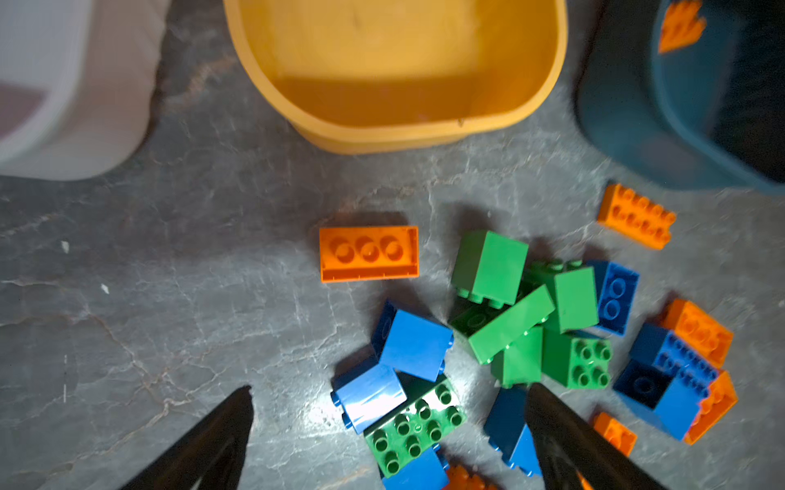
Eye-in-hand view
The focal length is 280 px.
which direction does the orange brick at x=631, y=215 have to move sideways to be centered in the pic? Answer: left
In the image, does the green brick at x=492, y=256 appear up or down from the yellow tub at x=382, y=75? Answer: down
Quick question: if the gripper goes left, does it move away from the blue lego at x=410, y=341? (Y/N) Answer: Y
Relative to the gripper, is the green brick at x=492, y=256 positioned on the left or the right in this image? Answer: right
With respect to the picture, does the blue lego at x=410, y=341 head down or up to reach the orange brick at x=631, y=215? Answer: up
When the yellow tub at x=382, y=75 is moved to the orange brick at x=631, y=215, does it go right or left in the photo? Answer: right
